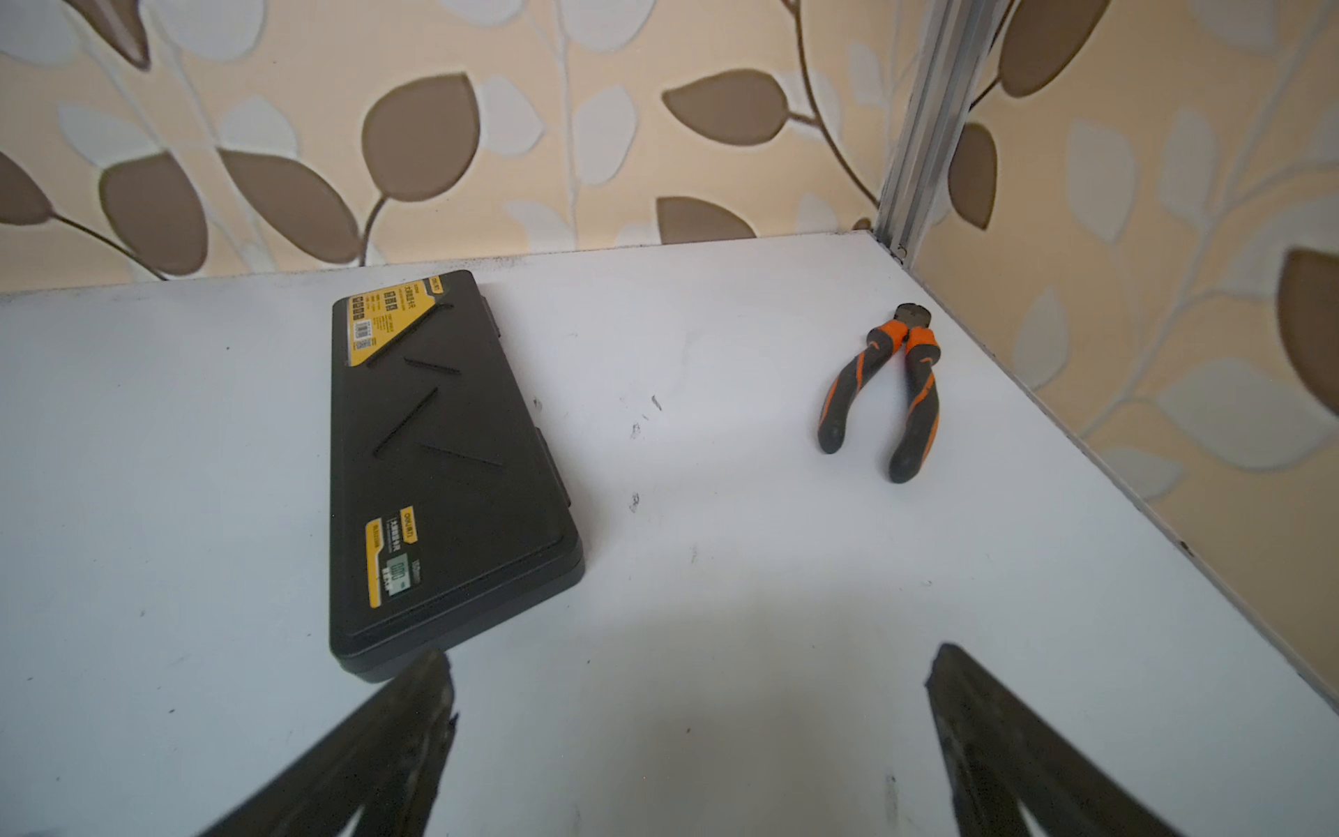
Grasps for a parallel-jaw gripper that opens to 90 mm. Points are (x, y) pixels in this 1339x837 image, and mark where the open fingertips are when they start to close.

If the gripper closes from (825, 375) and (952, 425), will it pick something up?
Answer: Yes

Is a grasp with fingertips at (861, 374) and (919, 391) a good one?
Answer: No

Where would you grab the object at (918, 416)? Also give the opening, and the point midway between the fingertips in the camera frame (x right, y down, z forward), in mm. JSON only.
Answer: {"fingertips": [[837, 365], [947, 402]], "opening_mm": 69, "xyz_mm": [136, -16, 304]}

